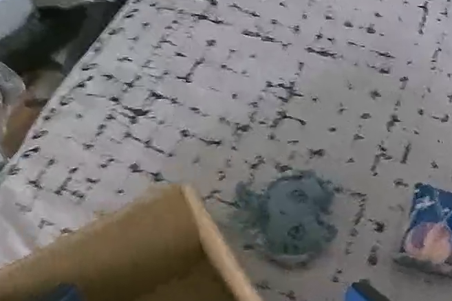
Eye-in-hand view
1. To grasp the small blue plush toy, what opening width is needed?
5.5 centimeters.
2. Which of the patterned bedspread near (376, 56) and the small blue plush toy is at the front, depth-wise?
The small blue plush toy.
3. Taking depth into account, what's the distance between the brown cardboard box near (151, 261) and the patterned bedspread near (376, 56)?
24.8 centimeters.
